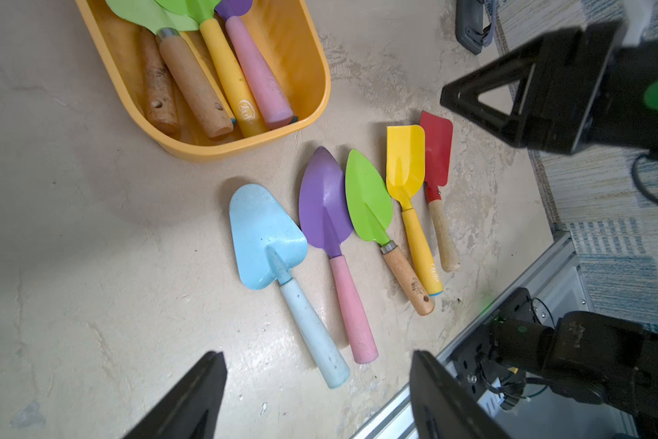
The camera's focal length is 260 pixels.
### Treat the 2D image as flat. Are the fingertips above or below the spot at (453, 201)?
below

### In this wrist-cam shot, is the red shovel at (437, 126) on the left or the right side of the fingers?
right

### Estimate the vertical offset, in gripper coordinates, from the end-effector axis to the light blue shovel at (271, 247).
4.9 cm down

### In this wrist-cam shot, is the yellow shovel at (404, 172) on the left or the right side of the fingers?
right

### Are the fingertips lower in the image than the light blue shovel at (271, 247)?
yes

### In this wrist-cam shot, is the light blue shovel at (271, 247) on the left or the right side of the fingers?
left

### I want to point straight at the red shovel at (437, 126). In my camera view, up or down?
up

